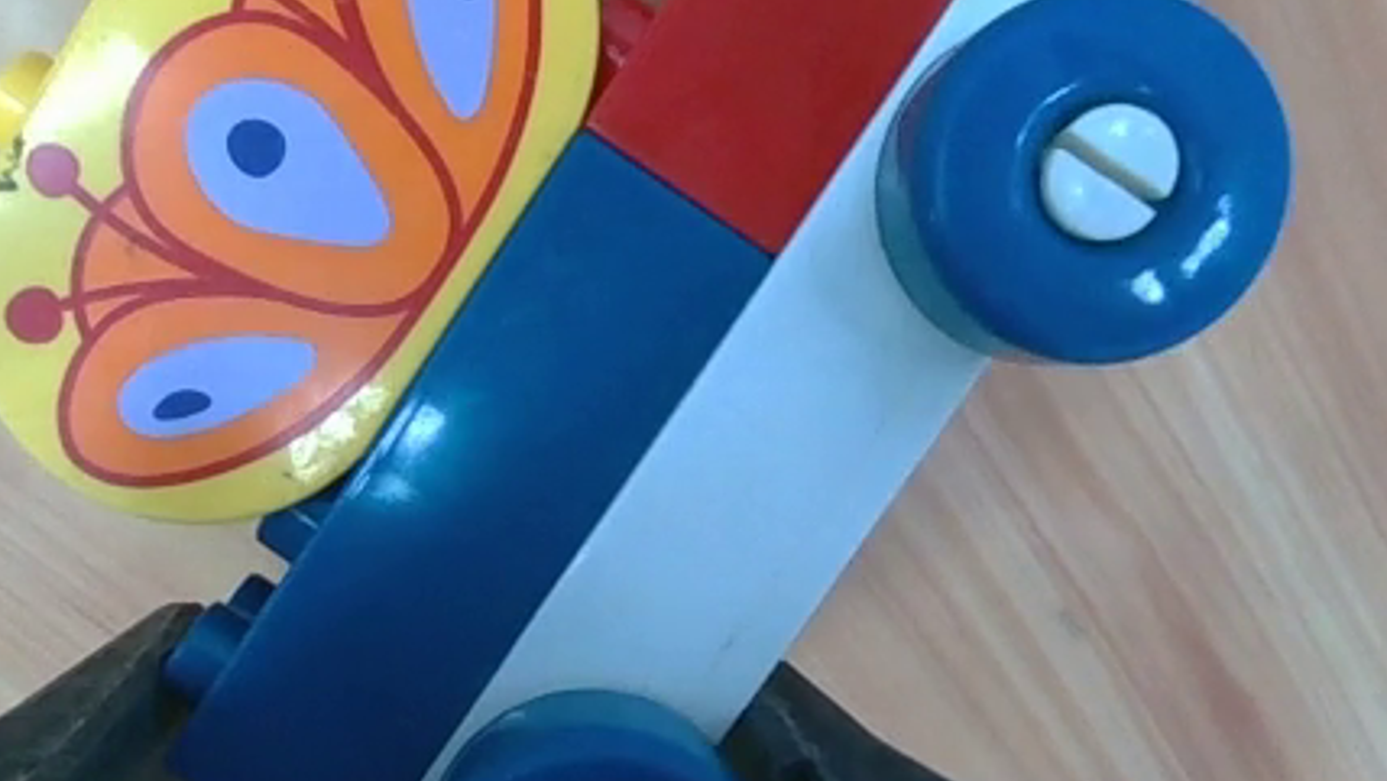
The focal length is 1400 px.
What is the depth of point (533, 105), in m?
0.11
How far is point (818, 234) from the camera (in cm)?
10.9
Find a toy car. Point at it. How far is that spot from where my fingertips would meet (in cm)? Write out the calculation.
Where the fingertips would meet: pixel (455, 646), depth ≈ 14.9 cm
Toy car: pixel (500, 325), depth ≈ 11.0 cm
Ahead = object depth - fingertip depth = 11.0 - 14.9 = -3.9 cm
Right of the fingertips ≈ 0.5 cm
Down from the fingertips ≈ -3.0 cm
Total distance = sqrt(ahead^2 + right^2 + down^2) = sqrt((-3.9)^2 + 0.5^2 + (-3.0)^2) = 4.9 cm
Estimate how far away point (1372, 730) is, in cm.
19.8
